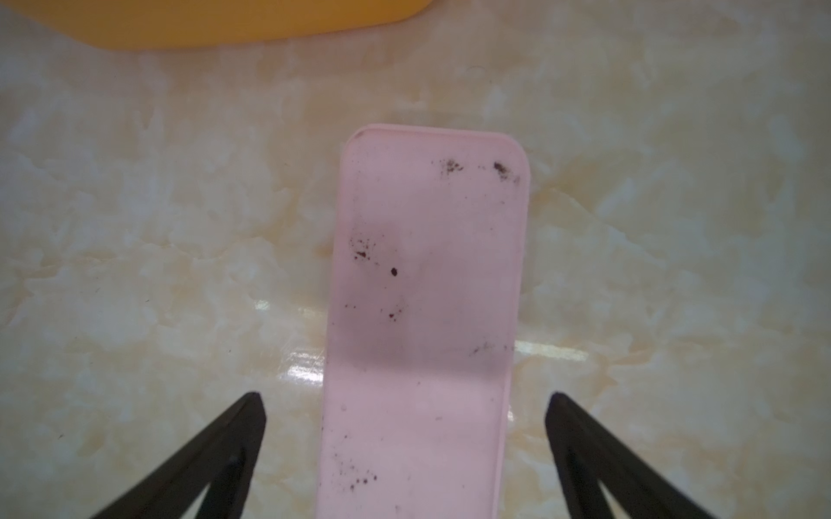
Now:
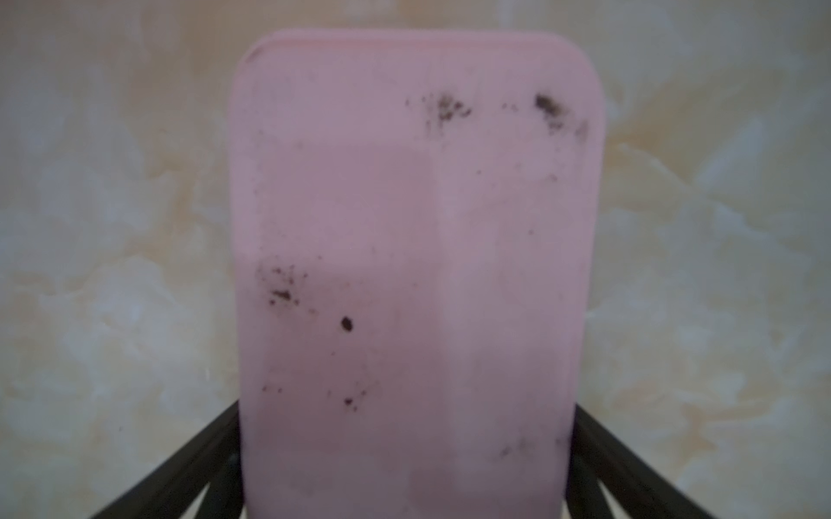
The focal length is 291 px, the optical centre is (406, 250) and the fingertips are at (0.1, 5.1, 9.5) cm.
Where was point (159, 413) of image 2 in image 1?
[257, 341]
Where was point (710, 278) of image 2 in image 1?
[608, 271]
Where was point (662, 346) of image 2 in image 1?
[580, 313]
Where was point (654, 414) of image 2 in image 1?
[576, 359]
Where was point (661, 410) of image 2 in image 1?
[581, 356]
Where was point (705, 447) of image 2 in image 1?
[610, 383]
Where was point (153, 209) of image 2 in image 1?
[273, 210]
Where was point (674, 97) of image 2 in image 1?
[582, 164]
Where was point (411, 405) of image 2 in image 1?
[426, 319]
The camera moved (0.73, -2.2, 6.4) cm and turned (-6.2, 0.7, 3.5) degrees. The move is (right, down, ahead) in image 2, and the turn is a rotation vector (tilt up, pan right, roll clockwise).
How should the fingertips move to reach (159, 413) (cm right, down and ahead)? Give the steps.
Same point in image 1: (257, 341)
Lens distortion: small
Without the rotation = (257, 341) rotated by (6.2, -0.7, -3.5) degrees = (262, 317)
Parallax in x = 262 - 159 = 103 px
Pixels from centre = 262 - 406 = -144 px
Depth = (focal length * move right - pixels from centre * move ahead) / parallax = (291 * 0.73 - (-144) * 6.4) / 103 = (212.43 - (-921.6)) / 103 = 1134.03 / 103 = 11.0 cm
Right of the camera ≈ -9.4 cm
Down from the camera ≈ 5.8 cm
From the fingertips = (right, down, depth) - fingertips = (-9.4, 5.8, 11.0) - (0.1, 5.1, 9.5) = (-9.5, 0.7, 1.5) cm
Between the fingers? no
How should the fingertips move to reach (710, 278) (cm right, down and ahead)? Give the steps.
Same point in image 1: (608, 271)
Lens distortion: small
Without the rotation = (608, 271) rotated by (6.2, -0.7, -3.5) degrees = (603, 227)
Parallax in x = 603 - 710 = -107 px
Pixels from centre = 603 - 406 = 197 px
Depth = (focal length * move right - pixels from centre * move ahead) / parallax = (291 * 0.73 - 197 * 6.4) / (-107) = (212.43 - 1260.8) / (-107) = -1048.37 / (-107) = 9.8 cm
Right of the camera = (x - centre x) * depth / focal length = (710 - 406) * 9.8 / 291 = 10.2 cm
Down from the camera = (y - centre y) * depth / focal length = (278 - 250) * 9.8 / 291 = 0.9 cm
From the fingertips = (right, down, depth) - fingertips = (10.2, 0.9, 9.8) - (0.1, 5.1, 9.5) = (10.1, -4.2, 0.3) cm
Between the fingers? no
